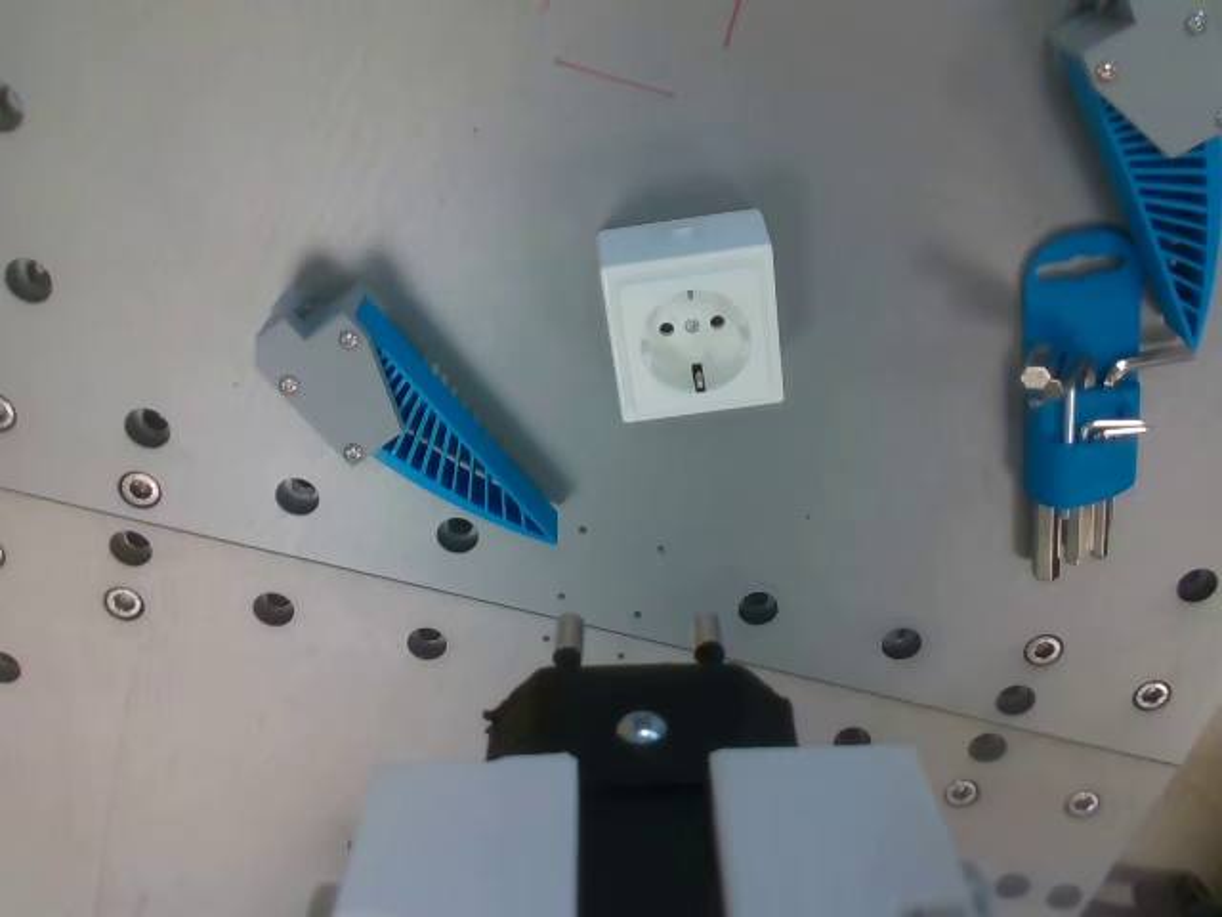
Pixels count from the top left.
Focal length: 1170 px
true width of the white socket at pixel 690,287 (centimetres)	5.9
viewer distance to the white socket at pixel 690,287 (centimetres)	40.6
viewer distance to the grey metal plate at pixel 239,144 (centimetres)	43.4
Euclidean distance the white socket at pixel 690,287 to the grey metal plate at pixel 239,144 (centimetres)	17.5
